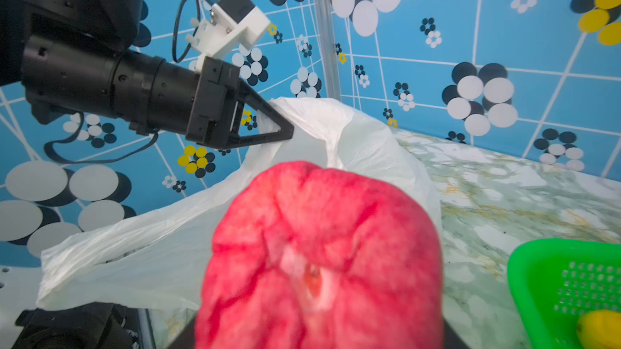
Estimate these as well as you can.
<question>If the hand keeps moving straight where it points, how far until the fingertips are level with the plastic bag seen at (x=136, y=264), in m? Number only.</question>
<answer>0.069</answer>
<question>how far left or right do the fingers have to go to be in line with the plastic bag
(Unit: m)</question>
<answer>0.145 to the left</answer>
<question>Please report the distance between the fingertips and the wrinkled red-pink fruit. (Unit: m) Number only.</question>
<answer>0.039</answer>
